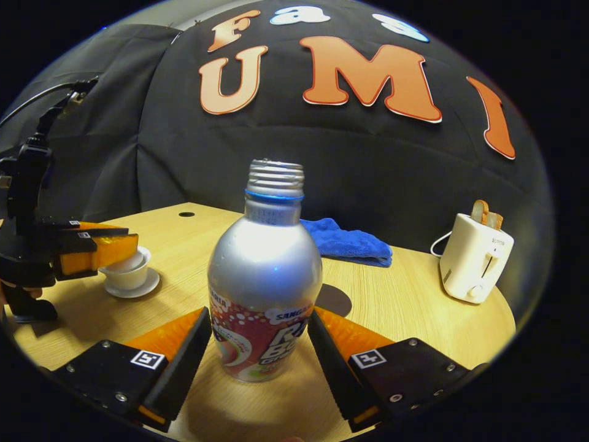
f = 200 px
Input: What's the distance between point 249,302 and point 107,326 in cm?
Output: 22.2 centimetres.
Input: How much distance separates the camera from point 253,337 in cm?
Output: 8.7 centimetres.
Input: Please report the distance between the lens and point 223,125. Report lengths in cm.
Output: 54.0 centimetres.
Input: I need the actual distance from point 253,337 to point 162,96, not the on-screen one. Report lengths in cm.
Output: 96.2 centimetres.
